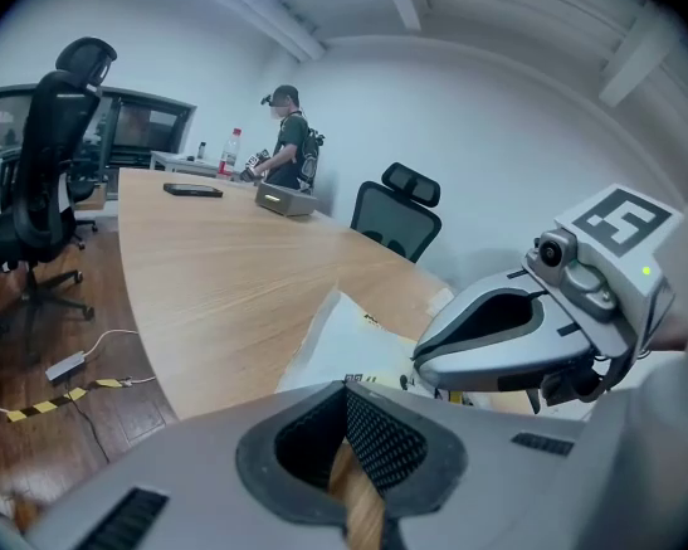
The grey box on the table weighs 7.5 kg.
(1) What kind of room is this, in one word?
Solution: Office
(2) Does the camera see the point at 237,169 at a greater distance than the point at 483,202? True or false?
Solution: true
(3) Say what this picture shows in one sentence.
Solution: A gripper is held at a wooden table where a second gripper with a camera and a square marker is near a white bag, while a person stands in the background.
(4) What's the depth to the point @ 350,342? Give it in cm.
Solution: 12.3cm
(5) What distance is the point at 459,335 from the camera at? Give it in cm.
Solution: 12.6cm
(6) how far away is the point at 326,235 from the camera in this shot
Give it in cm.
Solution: 51.8cm
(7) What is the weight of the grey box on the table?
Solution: 7.5 kg
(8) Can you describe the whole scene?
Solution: A light wooden table fills the middle of a white-walled room, with a white plastic-looking package, a dark flat object and a grey box on it. Two grey grippers are in the foreground, and black office chairs stand around the table. Further back, a person in a cap and dark clothes stands near a bottle with a red cap.
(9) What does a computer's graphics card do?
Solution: It produces the images that are shown on the computer's display.
